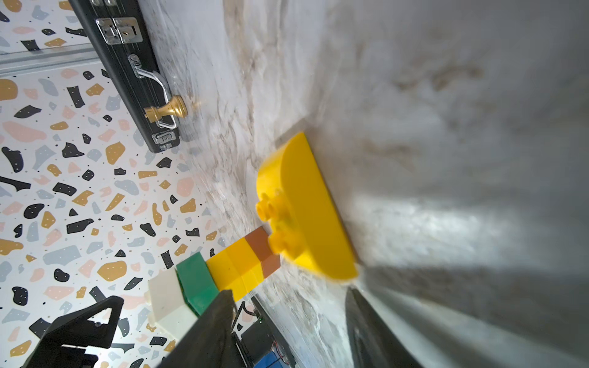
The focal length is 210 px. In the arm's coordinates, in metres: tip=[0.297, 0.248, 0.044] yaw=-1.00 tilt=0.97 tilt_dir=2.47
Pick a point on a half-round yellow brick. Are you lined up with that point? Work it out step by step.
Half-round yellow brick: at (306, 207)
Where the gripper would land if lowered straight down: (338, 261)
Error right in the picture ≈ -0.013 m
Error up in the picture ≈ 0.038 m
Picture right, in the arm's axes = (cos(yaw), sin(yaw)) = (cos(-1.00), sin(-1.00)) = (0.540, -0.841)
Picture up, in the arm's axes = (-sin(yaw), cos(yaw)) = (0.841, 0.540)
Move = error right * picture right + error up * picture up = -0.013 * (0.540, -0.841) + 0.038 * (0.841, 0.540) = (0.025, 0.031) m
Goal = tip + move = (0.297, 0.248) + (0.025, 0.031) = (0.322, 0.279) m
Length of the move = sqrt(0.025^2 + 0.031^2) = 0.040 m
Lined up (within 0.02 m)? 0.040 >= 0.02, so no
